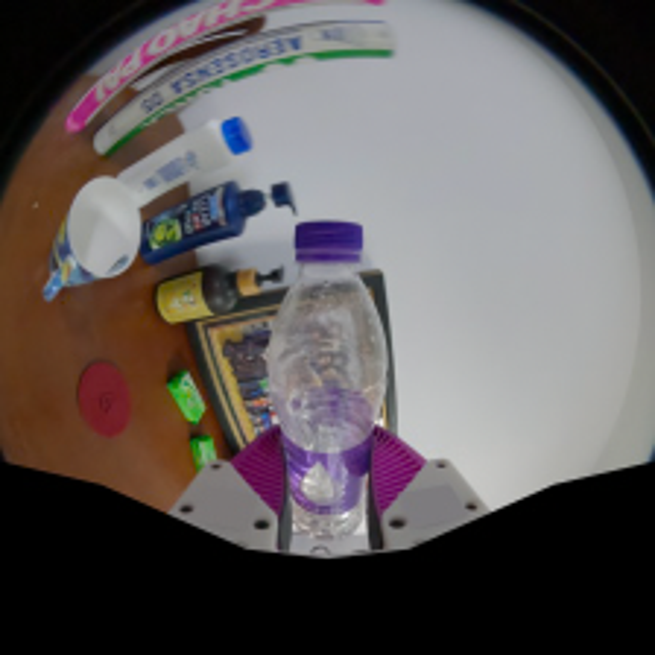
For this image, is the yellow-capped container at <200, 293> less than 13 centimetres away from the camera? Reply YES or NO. NO.
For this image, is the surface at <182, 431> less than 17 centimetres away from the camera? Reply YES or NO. NO.
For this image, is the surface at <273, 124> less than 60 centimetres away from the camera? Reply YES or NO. YES.
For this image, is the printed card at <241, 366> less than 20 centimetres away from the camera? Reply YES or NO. NO.
